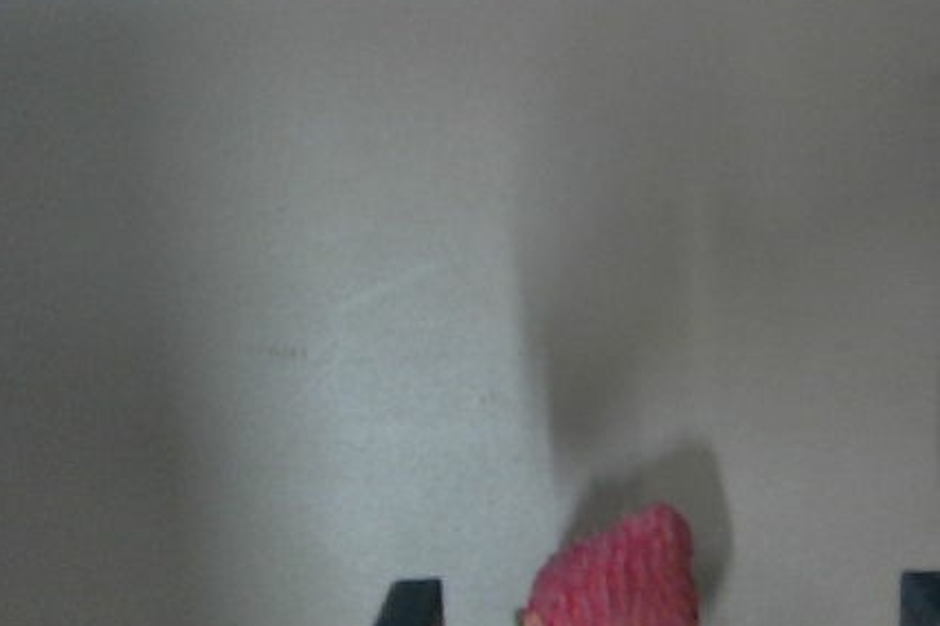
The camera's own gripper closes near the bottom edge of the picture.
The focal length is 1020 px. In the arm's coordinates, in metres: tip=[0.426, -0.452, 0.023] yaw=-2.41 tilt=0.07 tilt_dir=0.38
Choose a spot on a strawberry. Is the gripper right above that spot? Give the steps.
Strawberry: pixel (611, 624)
Going straight down, the gripper lands at: (669, 621)
Gap right in the picture: about -0.009 m
Gap up in the picture: about 0.000 m
Picture right, in the arm's axes = (cos(yaw), sin(yaw)) = (cos(-2.41), sin(-2.41)) = (-0.744, -0.668)
Picture up, in the arm's axes = (-sin(yaw), cos(yaw)) = (0.668, -0.744)
Move = gap right * picture right + gap up * picture up = -0.009 * (-0.744, -0.668) + 0.000 * (0.668, -0.744) = (0.007, 0.006) m
Goal = tip + move = (0.426, -0.452) + (0.007, 0.006) = (0.433, -0.446) m
Distance to move = sqrt(0.007^2 + 0.006^2) = 0.009 m
Lined up (within 0.02 m)? 0.009 < 0.02, so yes
